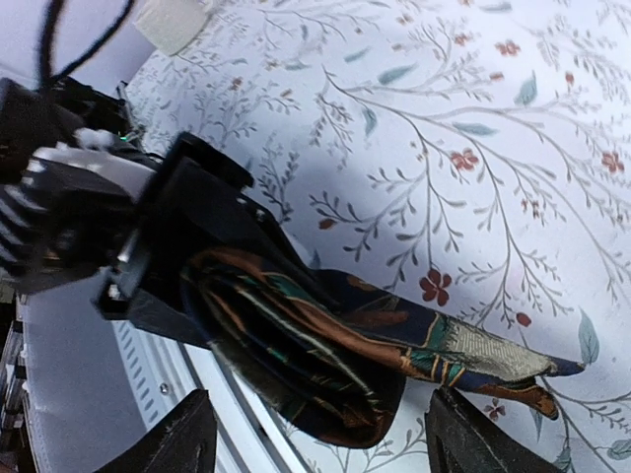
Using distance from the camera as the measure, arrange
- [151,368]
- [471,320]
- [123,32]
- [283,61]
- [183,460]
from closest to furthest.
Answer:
1. [183,460]
2. [471,320]
3. [151,368]
4. [283,61]
5. [123,32]

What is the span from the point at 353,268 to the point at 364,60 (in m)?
0.163

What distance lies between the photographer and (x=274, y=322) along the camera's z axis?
11.9 centimetres

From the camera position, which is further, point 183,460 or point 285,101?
point 285,101

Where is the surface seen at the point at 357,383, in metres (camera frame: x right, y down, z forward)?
(0.014, 0.051, 0.107)

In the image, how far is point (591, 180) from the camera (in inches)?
5.26

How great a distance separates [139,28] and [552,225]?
54.7 cm

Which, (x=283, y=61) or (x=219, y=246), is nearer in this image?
(x=219, y=246)

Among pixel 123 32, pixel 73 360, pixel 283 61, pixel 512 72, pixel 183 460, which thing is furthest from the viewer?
pixel 123 32

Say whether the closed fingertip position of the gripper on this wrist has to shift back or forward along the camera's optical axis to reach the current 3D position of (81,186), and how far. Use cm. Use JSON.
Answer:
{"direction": "back", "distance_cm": 1.7}

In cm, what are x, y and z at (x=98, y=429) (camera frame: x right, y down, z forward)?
(-23.5, 20.9, 26.5)

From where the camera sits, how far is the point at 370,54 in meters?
0.237

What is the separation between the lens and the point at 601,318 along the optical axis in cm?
11.5

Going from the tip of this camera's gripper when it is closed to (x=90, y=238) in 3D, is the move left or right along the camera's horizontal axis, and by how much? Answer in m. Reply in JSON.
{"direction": "left", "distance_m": 0.074}

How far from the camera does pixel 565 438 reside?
10.5 centimetres

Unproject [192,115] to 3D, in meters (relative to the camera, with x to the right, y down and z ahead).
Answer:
(-0.138, -0.131, 0.340)

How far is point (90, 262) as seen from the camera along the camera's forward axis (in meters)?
0.097

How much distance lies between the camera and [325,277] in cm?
13.7

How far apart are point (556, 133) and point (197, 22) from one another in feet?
1.612

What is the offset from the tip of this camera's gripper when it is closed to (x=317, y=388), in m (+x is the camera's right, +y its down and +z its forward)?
(-0.001, 0.003, 0.019)

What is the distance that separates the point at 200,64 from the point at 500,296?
420mm

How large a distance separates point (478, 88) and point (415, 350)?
0.171 m

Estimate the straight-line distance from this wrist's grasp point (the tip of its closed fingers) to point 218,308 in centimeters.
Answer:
5.7

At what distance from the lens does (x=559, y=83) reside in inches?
6.10

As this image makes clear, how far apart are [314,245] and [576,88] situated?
0.638ft

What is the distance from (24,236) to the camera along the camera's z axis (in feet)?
0.203
